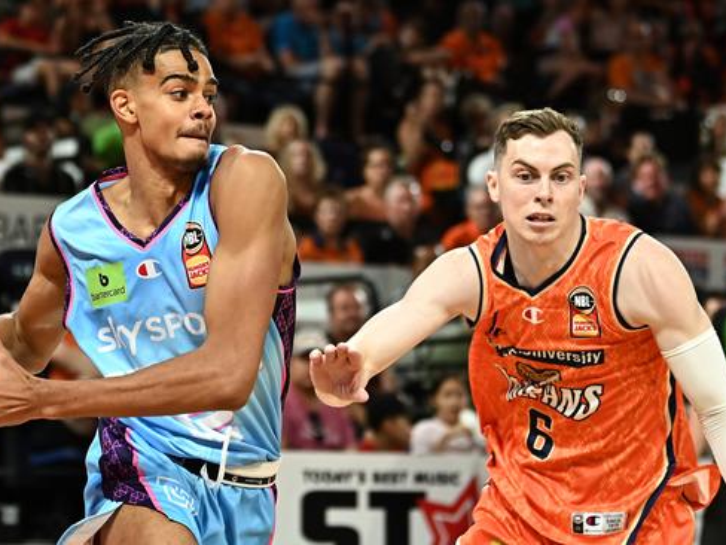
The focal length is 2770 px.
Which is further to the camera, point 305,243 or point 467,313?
point 305,243

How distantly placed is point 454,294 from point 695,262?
1254 cm

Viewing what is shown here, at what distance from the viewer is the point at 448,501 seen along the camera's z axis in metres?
13.6

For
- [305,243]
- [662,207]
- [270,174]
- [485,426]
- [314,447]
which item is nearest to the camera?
[270,174]

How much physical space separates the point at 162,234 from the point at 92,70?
0.86 m

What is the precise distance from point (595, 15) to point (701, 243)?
7.66 metres

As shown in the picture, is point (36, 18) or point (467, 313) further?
point (36, 18)

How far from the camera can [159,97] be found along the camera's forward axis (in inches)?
279

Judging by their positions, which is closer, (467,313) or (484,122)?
(467,313)

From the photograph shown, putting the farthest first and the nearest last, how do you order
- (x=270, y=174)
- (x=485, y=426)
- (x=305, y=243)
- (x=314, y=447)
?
(x=305, y=243) > (x=314, y=447) > (x=485, y=426) > (x=270, y=174)

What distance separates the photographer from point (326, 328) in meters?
16.2

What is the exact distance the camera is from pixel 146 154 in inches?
286

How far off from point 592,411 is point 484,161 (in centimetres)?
1237

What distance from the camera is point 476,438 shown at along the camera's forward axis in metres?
15.1

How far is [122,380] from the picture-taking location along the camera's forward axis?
625 cm

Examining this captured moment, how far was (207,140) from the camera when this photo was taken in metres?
7.13

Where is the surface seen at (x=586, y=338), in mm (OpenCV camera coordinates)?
(636, 188, 7877)

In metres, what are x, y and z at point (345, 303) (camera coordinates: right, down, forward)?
(-0.10, 0.17, 15.54)

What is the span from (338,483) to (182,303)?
6350mm

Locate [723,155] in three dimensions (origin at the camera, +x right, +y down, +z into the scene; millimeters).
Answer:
(3264, -1057, 25102)

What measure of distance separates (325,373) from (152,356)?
0.70m

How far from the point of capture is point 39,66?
19.7m

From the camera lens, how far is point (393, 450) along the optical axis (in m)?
15.0
